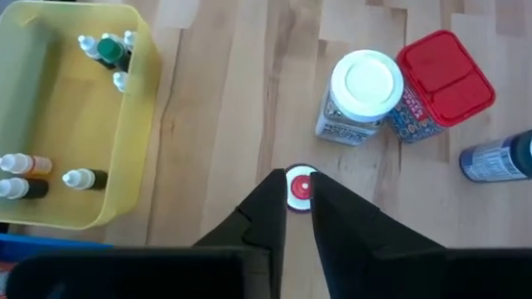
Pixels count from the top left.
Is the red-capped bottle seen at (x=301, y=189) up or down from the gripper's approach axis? It's down.
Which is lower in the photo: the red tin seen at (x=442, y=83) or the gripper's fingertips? In the photo, the gripper's fingertips appear lower than the red tin seen at (x=442, y=83).
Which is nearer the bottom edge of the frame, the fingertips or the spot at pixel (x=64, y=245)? The spot at pixel (x=64, y=245) is closer to the bottom edge than the fingertips.
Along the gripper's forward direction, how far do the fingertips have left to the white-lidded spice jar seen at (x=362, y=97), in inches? Close to 3.6 inches.
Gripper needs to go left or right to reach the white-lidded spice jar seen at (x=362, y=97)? My answer: right.
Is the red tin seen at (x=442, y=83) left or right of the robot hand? Going by the photo, right.
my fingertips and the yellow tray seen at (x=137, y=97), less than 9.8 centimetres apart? no
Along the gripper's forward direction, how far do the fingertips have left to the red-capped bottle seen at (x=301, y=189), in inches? About 2.6 inches along the axis.
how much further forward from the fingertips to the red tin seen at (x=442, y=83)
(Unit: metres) The red tin seen at (x=442, y=83): 0.120 metres.
